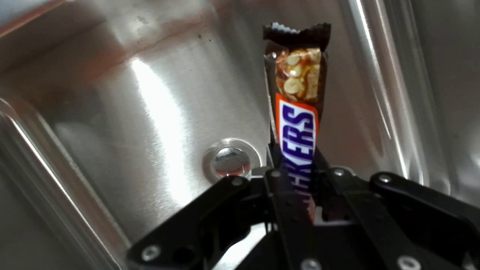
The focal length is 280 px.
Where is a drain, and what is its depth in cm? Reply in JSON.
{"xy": [231, 161], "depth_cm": 30.7}
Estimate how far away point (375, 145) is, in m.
0.283
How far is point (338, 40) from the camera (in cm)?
25.9
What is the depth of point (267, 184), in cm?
12.3
